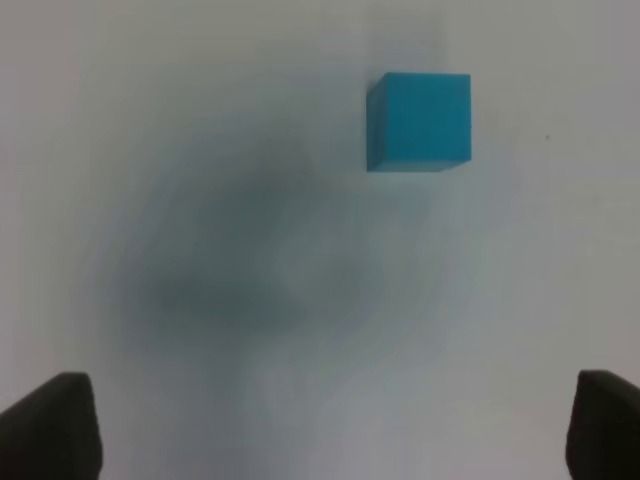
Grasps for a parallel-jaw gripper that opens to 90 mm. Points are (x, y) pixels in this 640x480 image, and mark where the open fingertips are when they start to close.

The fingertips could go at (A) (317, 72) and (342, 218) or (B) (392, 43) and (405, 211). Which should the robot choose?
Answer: B

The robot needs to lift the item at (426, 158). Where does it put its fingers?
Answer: [[350, 127], [472, 129]]

